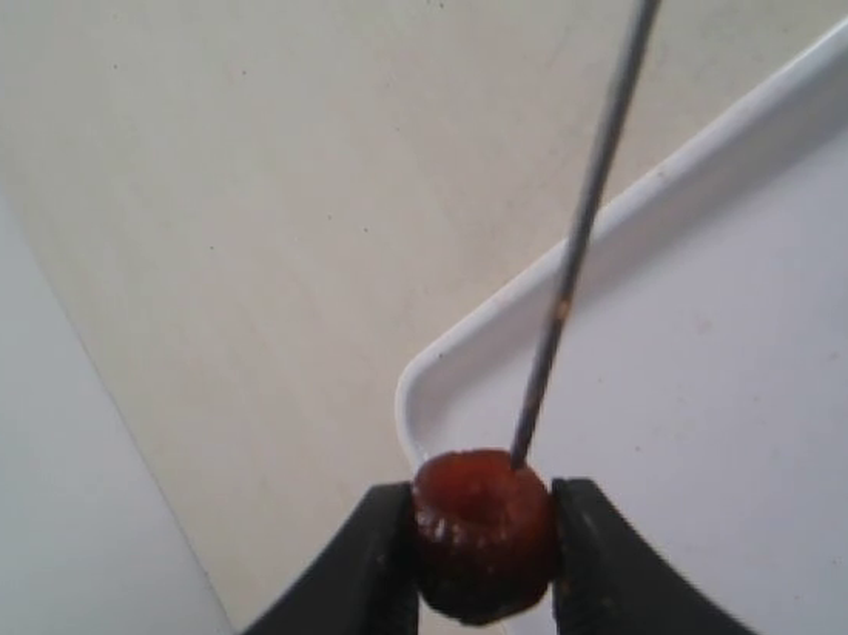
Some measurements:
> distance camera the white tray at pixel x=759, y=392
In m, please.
Approx. 0.205 meters.
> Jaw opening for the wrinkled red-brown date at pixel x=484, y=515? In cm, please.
Approx. 2.0 centimeters.
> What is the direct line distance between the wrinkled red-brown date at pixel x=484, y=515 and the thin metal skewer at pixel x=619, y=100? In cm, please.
Approx. 14.2 centimeters.
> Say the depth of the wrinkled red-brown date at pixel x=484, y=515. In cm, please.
Approx. 10.6 centimeters.
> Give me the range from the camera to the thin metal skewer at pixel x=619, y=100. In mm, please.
Approx. 210 millimeters.
